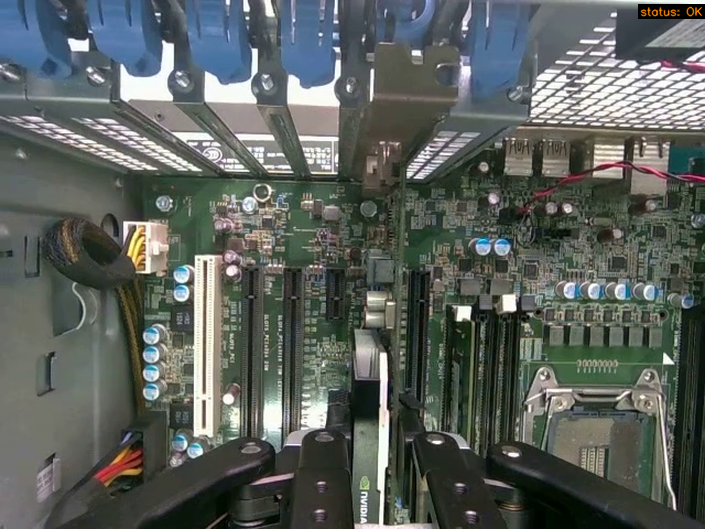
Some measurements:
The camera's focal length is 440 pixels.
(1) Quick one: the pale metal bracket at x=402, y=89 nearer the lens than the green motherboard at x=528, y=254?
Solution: Yes
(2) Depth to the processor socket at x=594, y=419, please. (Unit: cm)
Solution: 22.2 cm
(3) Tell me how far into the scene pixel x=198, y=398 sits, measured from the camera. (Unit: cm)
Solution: 20.5 cm
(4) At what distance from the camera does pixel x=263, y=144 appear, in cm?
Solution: 15.4 cm
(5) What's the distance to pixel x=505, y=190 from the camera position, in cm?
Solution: 21.5 cm
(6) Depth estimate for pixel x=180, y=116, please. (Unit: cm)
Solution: 11.8 cm
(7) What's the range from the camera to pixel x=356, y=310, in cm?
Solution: 21.7 cm
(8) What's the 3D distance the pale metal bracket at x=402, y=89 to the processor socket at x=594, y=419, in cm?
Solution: 20.5 cm
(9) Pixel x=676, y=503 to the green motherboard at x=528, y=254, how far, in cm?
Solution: 15.5 cm
